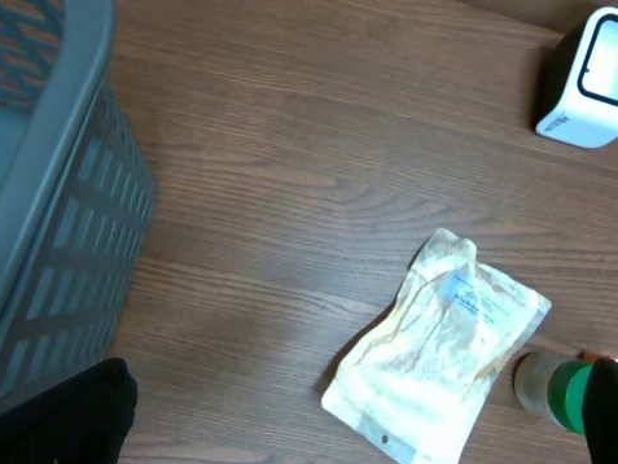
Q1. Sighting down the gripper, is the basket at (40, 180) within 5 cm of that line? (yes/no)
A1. No.

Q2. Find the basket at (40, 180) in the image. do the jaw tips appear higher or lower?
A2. Lower.

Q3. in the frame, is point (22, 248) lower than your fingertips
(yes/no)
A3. No.

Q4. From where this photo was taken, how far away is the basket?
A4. 15.7 cm.

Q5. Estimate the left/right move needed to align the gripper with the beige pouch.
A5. Right: 7.7 cm.

